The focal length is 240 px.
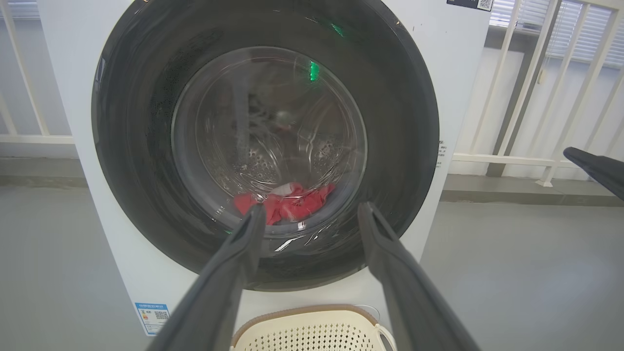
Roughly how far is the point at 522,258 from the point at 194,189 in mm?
1206

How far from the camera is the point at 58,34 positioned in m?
0.29

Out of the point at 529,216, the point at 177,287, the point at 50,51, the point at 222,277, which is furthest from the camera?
the point at 529,216

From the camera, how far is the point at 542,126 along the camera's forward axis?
1.37m

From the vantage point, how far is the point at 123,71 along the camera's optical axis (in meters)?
0.29

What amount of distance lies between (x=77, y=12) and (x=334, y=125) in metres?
0.38

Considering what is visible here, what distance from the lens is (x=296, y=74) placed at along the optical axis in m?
0.36

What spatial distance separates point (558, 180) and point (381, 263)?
218.4 cm

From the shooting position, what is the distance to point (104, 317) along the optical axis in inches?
24.14

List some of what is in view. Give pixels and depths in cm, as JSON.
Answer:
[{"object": "white washing machine", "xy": [463, 78], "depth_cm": 34.5}, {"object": "white railing", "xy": [523, 97], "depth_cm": 131.5}]

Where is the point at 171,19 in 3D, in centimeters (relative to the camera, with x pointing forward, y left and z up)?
(27.2, 16.5, 20.1)

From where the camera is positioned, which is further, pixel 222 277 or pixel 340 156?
pixel 340 156

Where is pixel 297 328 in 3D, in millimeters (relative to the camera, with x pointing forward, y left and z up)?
(514, 29, -303)

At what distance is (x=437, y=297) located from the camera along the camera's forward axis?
6.1cm

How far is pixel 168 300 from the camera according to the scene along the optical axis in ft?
1.62

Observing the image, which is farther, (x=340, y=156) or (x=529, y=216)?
(x=529, y=216)

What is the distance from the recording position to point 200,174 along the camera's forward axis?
1.397ft

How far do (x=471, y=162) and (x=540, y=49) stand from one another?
27.40 inches
